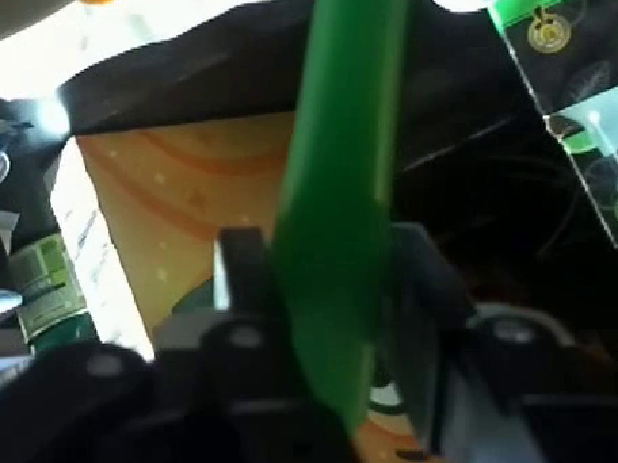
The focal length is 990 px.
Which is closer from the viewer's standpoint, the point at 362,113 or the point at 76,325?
the point at 362,113

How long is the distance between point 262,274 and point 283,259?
11 mm

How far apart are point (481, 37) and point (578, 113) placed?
24.3cm

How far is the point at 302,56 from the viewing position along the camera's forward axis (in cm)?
55.3

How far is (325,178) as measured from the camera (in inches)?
6.11

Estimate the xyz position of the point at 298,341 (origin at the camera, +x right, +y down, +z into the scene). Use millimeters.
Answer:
(-2, 17, 158)

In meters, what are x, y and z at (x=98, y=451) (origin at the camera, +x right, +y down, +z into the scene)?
(-0.024, 0.025, 0.112)

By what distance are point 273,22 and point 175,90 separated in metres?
0.066

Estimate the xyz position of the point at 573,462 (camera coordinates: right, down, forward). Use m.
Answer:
(0.025, 0.022, 0.102)

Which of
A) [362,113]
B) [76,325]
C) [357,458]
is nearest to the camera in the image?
[357,458]

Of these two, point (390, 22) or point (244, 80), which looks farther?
point (244, 80)

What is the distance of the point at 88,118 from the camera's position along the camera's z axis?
51.2 centimetres

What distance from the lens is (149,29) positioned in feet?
1.402

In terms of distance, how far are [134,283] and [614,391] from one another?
0.406m

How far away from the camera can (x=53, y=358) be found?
0.388 feet

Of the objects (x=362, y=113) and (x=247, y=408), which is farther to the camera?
(x=362, y=113)

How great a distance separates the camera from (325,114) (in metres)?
0.155

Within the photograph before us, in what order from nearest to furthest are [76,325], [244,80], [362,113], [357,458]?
[357,458], [362,113], [244,80], [76,325]

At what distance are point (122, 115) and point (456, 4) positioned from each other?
199 mm

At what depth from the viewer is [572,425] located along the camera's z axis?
107 millimetres

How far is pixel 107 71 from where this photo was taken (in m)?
0.463

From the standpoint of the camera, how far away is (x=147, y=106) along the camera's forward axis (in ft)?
1.731

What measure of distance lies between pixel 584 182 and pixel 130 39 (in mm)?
210
